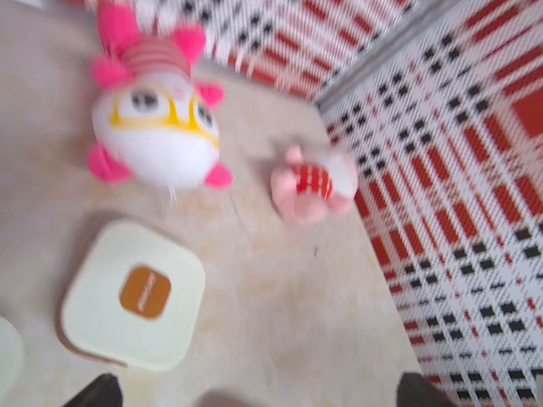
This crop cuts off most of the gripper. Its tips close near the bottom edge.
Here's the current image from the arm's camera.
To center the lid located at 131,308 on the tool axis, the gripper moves 10.2 cm to the left and 8.0 cm down.
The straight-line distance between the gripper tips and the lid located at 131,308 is 18.0 cm.
